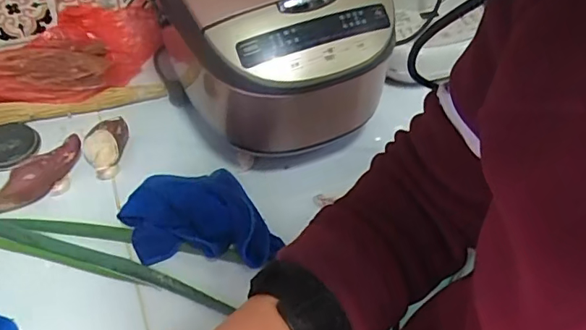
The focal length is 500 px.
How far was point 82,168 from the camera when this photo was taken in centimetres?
66.0

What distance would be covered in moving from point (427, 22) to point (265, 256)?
44.1cm

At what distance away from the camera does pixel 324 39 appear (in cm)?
54.6

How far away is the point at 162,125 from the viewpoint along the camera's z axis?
2.432ft

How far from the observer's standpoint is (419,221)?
0.336 m

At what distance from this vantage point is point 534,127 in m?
0.195

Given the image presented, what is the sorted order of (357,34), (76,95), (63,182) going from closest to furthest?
1. (357,34)
2. (63,182)
3. (76,95)

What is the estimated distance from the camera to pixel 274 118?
62.2cm

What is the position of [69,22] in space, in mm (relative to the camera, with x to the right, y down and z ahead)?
(-335, -213, 761)

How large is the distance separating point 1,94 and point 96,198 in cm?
23.1

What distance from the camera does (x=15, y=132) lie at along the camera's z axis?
2.245 feet

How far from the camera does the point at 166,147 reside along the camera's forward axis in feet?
2.319

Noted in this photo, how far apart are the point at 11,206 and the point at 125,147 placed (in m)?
0.155

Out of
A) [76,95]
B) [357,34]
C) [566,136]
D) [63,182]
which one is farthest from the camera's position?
[76,95]

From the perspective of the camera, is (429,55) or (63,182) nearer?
(63,182)

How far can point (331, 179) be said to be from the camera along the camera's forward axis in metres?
0.727

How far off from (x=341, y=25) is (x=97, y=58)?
0.382 metres

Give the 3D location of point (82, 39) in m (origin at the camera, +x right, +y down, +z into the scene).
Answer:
(-0.311, -0.185, 0.748)

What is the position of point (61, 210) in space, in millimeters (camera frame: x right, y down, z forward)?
(-287, 57, 618)

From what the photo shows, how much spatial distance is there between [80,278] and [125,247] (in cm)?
6.0

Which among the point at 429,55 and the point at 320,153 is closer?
the point at 320,153

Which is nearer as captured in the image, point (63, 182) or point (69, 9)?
point (63, 182)

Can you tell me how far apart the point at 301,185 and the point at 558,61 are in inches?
20.57
